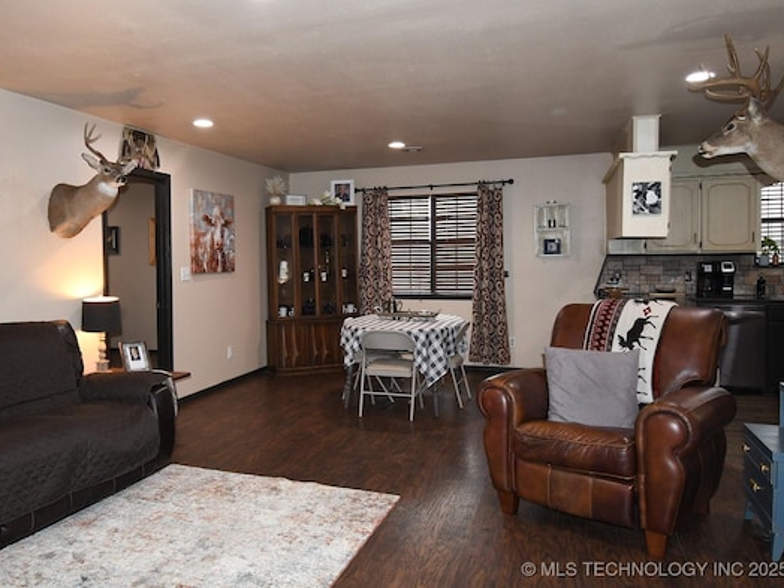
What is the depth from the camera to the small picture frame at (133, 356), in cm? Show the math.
Edge pixels: (121, 356), (149, 356)
Real span across the line of sight: about 20.9 cm
Span in pixels = 149 - 121 = 28 px
Focal length: about 620 px
Depth = focal length * real span / span in pixels = 620 * 20.9 / 28 = 462.8 cm
